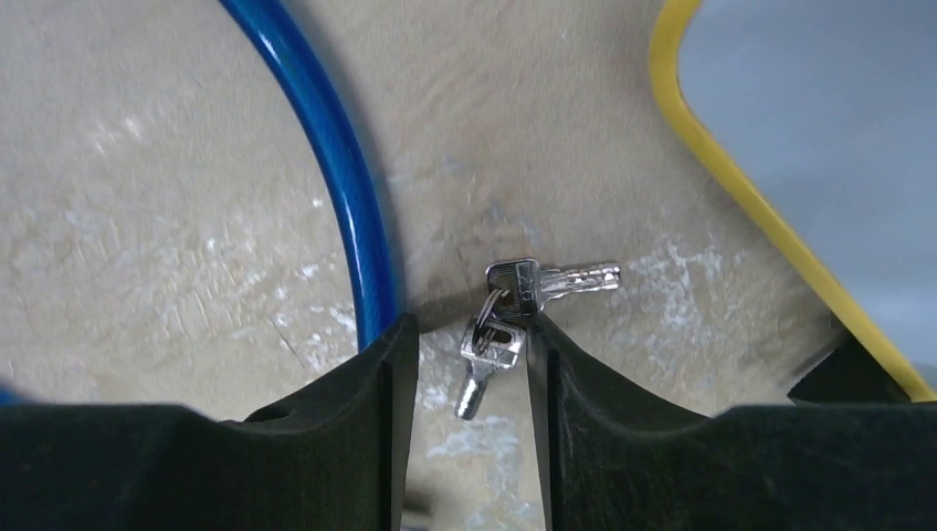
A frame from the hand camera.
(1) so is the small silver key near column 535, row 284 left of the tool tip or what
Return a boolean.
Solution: False
